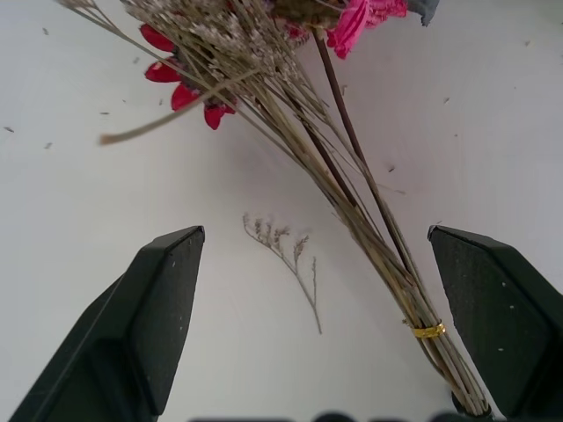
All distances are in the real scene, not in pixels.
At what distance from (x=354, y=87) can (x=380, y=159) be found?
33 mm

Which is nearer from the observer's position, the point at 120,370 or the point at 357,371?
the point at 120,370

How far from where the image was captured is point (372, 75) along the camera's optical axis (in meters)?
0.147

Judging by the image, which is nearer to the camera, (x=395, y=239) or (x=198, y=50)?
(x=198, y=50)

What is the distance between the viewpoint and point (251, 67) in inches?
4.59

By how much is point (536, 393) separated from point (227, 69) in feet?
0.385

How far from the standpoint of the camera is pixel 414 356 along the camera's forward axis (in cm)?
16.1

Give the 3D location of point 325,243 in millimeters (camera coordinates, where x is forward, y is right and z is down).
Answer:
(162, 19, 14)

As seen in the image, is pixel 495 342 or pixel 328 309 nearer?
pixel 495 342

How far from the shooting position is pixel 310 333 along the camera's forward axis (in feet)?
0.553

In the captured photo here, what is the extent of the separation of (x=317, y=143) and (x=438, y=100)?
2.17 inches

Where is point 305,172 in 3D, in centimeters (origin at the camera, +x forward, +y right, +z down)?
(15.8, 1.0, -1.9)

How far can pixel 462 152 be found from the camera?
149 millimetres

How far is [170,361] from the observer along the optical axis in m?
0.075

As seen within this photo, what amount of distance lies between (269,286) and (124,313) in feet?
0.362

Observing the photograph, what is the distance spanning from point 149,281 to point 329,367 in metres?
0.127

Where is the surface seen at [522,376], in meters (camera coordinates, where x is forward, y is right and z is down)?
(0.065, 0.045, 0.031)

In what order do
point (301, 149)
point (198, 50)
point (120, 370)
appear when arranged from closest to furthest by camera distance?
point (120, 370), point (198, 50), point (301, 149)

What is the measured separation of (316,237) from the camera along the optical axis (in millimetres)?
162

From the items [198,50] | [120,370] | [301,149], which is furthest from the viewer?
[301,149]

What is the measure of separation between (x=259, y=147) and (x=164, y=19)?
0.064 m

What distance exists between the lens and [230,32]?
10.9cm

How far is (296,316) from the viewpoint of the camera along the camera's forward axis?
0.169 meters
